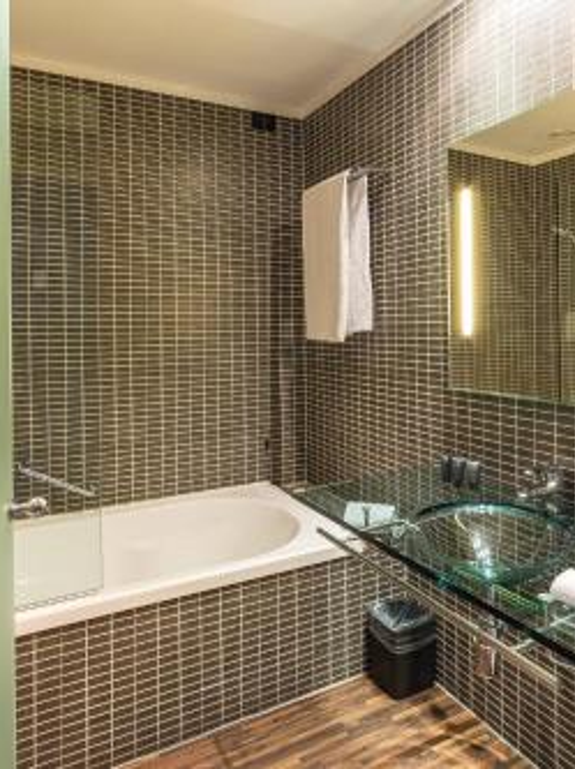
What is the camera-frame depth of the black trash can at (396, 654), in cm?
217.4
